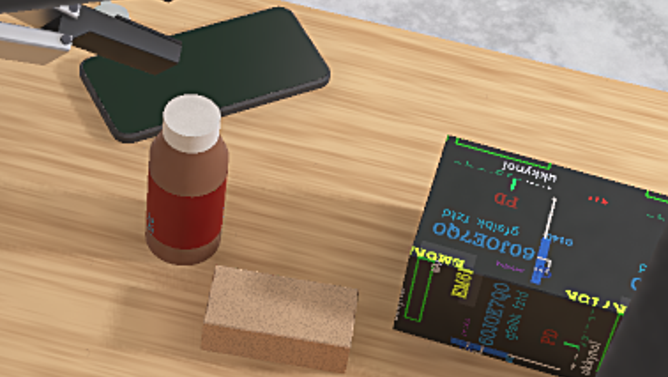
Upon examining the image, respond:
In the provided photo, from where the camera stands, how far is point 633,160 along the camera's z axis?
3.760 feet

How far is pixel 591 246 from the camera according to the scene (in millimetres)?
1008

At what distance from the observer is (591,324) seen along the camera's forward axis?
994 millimetres

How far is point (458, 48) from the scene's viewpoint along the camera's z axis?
46.90 inches

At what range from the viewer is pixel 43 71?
3.739 feet

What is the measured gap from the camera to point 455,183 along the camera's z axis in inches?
40.42

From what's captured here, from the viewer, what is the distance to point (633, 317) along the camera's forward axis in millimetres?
640
